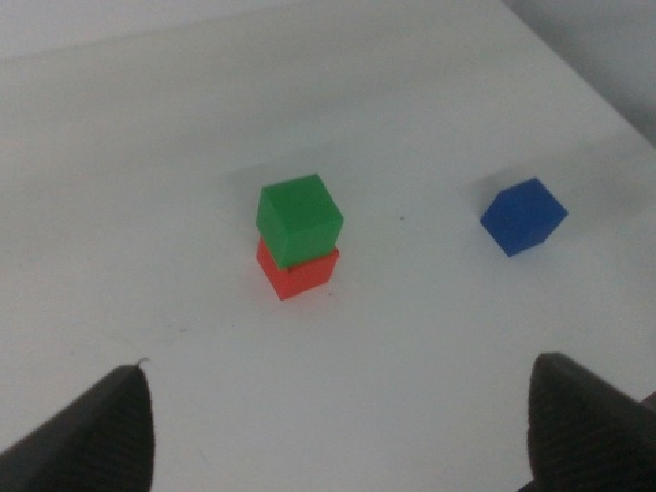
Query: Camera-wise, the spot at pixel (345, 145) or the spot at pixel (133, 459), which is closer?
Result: spot at pixel (133, 459)
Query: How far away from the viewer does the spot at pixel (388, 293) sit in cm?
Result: 55.7
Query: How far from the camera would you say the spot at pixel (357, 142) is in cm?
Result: 65.2
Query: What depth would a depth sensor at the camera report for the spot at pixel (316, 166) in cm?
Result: 62.6
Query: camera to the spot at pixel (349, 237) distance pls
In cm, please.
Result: 58.3
